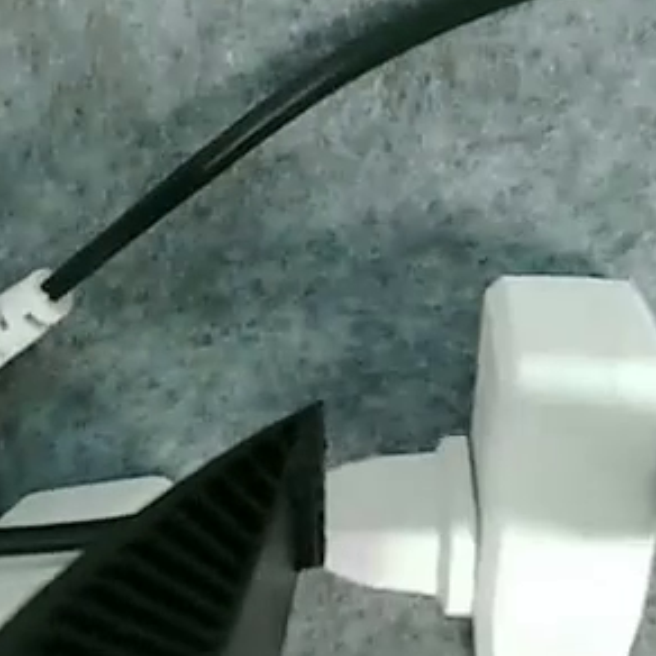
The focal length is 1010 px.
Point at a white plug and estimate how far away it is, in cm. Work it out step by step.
Location: (529, 533)
Edges: (472, 616), (538, 277)
Span in pixels = √((538 - 472)² + (616 - 277)²) = 345 px
Actual span ≈ 4.4 cm
Distance from the camera = focal length × actual span / span in pixels = 1010 × 4.4 / 345 = 12.9 cm
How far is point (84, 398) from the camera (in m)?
0.160
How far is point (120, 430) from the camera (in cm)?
16.0
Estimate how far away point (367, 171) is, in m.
0.140
